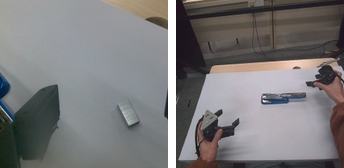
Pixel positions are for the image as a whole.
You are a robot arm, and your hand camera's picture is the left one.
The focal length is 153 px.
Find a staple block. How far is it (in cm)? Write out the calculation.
Pixel: (128, 113)
Edges: (122, 101), (134, 124)
Size in the image = sqrt((134 - 122)**2 + (124 - 101)**2) = 26 px
Actual size ~ 2.4 cm
Depth = focal length * actual size / size in the image = 153 * 2.4 / 26 = 14.1 cm
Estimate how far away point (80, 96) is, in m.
0.167
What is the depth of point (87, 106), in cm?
16.1
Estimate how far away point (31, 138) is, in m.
0.067
